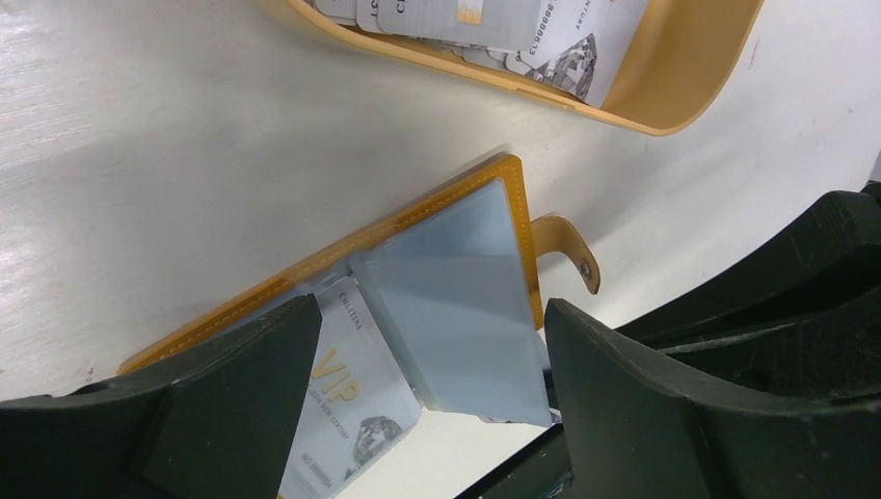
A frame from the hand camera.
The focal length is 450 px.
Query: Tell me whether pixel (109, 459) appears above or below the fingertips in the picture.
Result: Pixel (109, 459) appears below the fingertips in the picture.
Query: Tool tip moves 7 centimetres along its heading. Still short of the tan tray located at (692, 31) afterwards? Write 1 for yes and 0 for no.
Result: 1
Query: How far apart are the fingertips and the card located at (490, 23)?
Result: Around 8.8 centimetres, I'd say.
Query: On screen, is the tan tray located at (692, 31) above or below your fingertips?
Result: The tan tray located at (692, 31) appears above the fingertips in the picture.
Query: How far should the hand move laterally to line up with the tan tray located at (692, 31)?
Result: It's 10.4 centimetres right.
